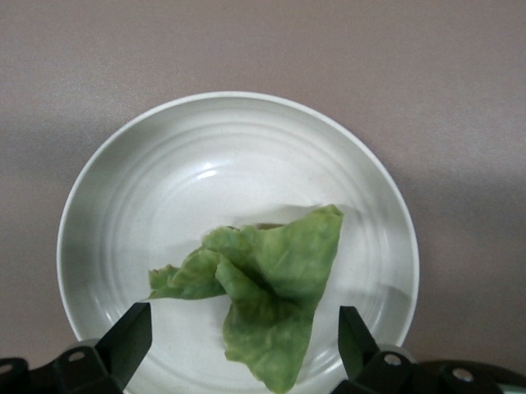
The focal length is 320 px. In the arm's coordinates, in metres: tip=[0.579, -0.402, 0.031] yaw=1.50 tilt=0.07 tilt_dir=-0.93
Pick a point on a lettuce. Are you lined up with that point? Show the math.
Lettuce: pixel (263, 287)
Going straight down, the gripper lands at: (247, 311)
Offset right in the picture ≈ 0.008 m
Offset up in the picture ≈ 0.013 m
Picture right, in the arm's axes = (cos(yaw), sin(yaw)) = (cos(1.50), sin(1.50)) = (0.071, 0.997)
Picture up, in the arm's axes = (-sin(yaw), cos(yaw)) = (-0.997, 0.071)
Move = offset right * picture right + offset up * picture up = 0.008 * (0.071, 0.997) + 0.013 * (-0.997, 0.071) = (-0.012, 0.009) m
Target = tip + move = (0.579, -0.402) + (-0.012, 0.009) = (0.567, -0.393) m
Distance to move = sqrt((-0.012)^2 + 0.009^2) = 0.015 m
Lined up (within 0.02 m)? 0.015 < 0.02, so yes
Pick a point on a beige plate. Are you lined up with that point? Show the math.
Beige plate: pixel (124, 164)
Going straight down, the gripper lands at: (247, 311)
Offset right in the picture ≈ -0.067 m
Offset up in the picture ≈ 0.080 m
Picture right, in the arm's axes = (cos(yaw), sin(yaw)) = (cos(1.50), sin(1.50)) = (0.071, 0.997)
Picture up, in the arm's axes = (-sin(yaw), cos(yaw)) = (-0.997, 0.071)
Move = offset right * picture right + offset up * picture up = -0.067 * (0.071, 0.997) + 0.080 * (-0.997, 0.071) = (-0.085, -0.061) m
Target = tip + move = (0.579, -0.402) + (-0.085, -0.061) = (0.494, -0.463) m
Distance to move = sqrt((-0.085)^2 + (-0.061)^2) = 0.105 m
Lined up (within 0.02 m)? 0.105 >= 0.02, so no
